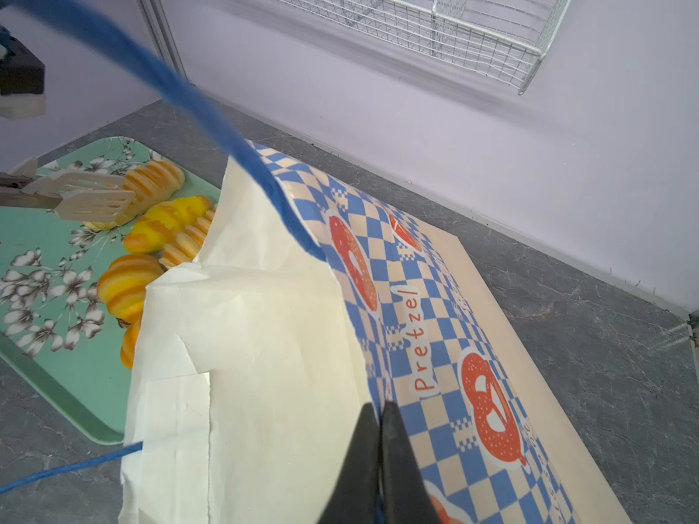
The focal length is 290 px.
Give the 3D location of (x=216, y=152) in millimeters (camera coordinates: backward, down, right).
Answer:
(-600, -203, -257)

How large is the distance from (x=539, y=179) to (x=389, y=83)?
298 millimetres

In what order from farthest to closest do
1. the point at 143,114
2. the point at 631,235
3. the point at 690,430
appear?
the point at 143,114, the point at 631,235, the point at 690,430

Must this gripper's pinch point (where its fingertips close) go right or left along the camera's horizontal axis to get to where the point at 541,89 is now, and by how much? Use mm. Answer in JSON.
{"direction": "right", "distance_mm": 265}

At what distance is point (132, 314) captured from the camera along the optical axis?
1.275ft

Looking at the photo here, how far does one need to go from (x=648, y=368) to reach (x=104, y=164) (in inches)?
36.99

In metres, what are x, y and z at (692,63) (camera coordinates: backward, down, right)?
(-0.292, -0.214, 0.392)

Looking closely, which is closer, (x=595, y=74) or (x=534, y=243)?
(x=595, y=74)

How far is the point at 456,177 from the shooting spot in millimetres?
542

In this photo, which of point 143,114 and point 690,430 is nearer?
point 690,430

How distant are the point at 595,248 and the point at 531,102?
278 mm

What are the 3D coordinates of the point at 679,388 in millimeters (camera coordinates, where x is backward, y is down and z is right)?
(-380, 170, 472)

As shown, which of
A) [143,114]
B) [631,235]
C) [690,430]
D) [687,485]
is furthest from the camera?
[143,114]

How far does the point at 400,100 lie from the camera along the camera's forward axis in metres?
0.503

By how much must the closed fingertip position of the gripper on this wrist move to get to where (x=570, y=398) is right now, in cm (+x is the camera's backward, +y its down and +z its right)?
(-27.5, 12.2, 28.7)

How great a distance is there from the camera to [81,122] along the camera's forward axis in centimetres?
64.5

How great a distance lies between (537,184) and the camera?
0.472m

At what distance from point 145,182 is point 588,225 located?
2.415ft

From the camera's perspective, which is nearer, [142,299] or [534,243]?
[142,299]

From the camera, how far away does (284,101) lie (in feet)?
2.104

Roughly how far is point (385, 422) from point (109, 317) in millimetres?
452

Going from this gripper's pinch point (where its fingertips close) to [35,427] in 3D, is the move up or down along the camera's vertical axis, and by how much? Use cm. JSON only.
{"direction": "down", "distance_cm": 11.2}

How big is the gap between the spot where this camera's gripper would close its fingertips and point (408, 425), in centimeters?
3.0

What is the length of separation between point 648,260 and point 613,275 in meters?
0.057

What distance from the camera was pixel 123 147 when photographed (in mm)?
590

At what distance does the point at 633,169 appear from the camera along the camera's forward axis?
385 millimetres

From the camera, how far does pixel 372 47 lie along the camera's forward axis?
0.473 m
